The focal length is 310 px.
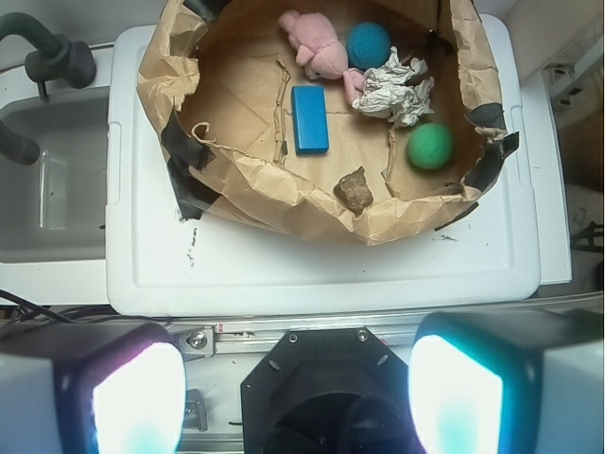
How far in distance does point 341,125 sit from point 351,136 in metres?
0.014

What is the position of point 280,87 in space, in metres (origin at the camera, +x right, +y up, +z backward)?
(-0.007, 0.141, -0.302)

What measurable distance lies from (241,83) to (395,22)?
0.163 m

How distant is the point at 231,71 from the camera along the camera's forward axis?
11.89 inches

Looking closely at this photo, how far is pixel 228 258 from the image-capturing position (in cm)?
29.7

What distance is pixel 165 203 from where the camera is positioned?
30.1 centimetres

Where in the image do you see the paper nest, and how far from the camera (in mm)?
(395,93), 263 mm

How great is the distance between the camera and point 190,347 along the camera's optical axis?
29.4 cm

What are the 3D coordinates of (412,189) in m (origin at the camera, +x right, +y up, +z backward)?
(0.117, 0.039, -0.290)

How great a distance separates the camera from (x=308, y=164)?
0.296 m

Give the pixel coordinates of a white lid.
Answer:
(321, 269)

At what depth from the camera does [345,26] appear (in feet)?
0.957

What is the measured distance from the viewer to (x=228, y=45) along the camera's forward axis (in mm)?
302

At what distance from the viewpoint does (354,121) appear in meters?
0.300

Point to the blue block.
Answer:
[308,119]

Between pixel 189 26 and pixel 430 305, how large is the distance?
0.303 m

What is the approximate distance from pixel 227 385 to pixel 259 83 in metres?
0.294
